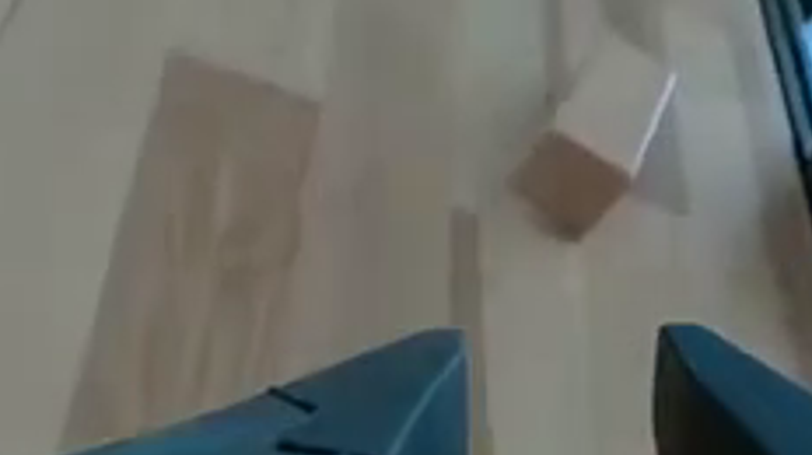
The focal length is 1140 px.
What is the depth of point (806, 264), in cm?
39.4
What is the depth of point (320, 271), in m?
0.302
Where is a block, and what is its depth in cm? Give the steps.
Position in the image: (579, 169)
Endpoints: (553, 112), (640, 166)
Apparent span = √((640 - 553)² + (166 - 112)²) = 102 px
True span ≈ 3.1 cm
Distance from the camera = focal length × true span / apparent span = 1140 × 3.1 / 102 = 34.6 cm
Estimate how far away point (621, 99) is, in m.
0.360
